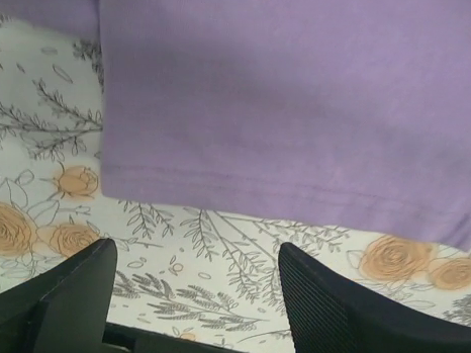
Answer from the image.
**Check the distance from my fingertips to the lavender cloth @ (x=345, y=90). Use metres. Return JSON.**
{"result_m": 0.088}

